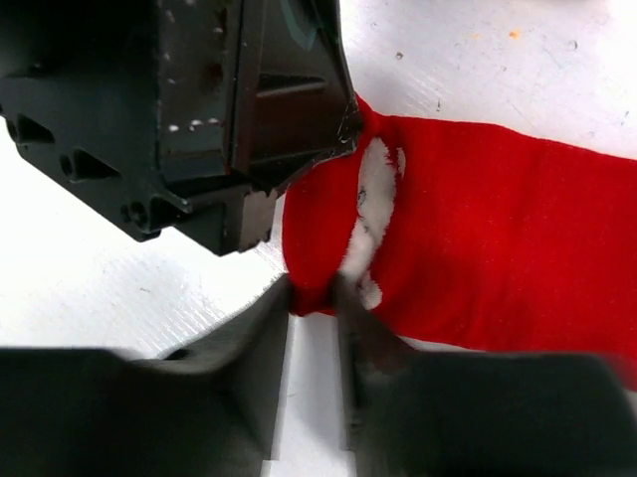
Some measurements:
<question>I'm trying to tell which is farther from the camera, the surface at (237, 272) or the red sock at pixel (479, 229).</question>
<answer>The surface at (237, 272).</answer>
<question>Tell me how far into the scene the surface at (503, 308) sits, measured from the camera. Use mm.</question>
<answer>Around 138 mm.</answer>
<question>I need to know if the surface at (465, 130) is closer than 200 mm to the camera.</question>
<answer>Yes.</answer>
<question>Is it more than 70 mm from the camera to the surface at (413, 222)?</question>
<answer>Yes.</answer>
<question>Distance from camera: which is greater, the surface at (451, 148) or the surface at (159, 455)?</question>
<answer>The surface at (451, 148).</answer>
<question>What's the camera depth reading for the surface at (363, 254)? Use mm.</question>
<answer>Around 146 mm.</answer>
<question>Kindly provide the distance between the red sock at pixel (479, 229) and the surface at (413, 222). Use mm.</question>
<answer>Around 22 mm.</answer>
